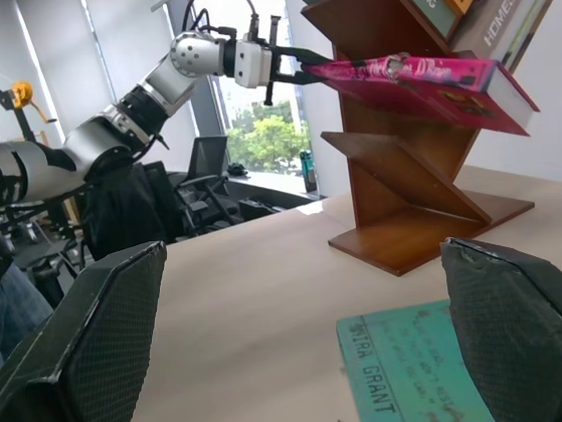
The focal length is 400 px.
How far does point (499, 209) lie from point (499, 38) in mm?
248

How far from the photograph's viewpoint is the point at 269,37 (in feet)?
1.624

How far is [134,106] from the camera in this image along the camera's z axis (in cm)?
50.2

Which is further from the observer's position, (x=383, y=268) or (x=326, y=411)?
(x=383, y=268)

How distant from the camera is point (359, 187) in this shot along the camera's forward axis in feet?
2.141

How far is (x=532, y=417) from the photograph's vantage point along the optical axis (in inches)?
2.58

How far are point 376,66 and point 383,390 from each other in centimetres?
31.1

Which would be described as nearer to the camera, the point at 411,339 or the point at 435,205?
the point at 411,339

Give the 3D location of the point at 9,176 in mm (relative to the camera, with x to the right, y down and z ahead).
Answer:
(-271, -35, 385)

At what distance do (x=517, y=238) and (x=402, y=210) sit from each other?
7.44 inches

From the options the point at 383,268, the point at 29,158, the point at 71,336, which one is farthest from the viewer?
the point at 383,268

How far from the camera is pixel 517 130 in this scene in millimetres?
391

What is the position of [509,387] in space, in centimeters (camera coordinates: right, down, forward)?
(4.1, 3.2, 7.2)

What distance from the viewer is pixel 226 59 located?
0.491 metres

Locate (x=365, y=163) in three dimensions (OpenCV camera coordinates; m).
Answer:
(0.129, -0.073, 0.613)

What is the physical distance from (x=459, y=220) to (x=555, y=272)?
57.1 centimetres

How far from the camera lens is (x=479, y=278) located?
8.3 centimetres

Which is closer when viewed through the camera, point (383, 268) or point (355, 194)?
point (383, 268)

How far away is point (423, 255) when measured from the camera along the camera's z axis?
52.4 centimetres

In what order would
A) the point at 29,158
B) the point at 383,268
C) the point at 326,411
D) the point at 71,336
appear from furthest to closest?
the point at 383,268
the point at 29,158
the point at 326,411
the point at 71,336

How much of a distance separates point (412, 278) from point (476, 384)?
0.427 metres

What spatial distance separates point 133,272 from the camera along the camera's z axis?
0.261ft

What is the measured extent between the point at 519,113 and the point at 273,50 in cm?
27.5
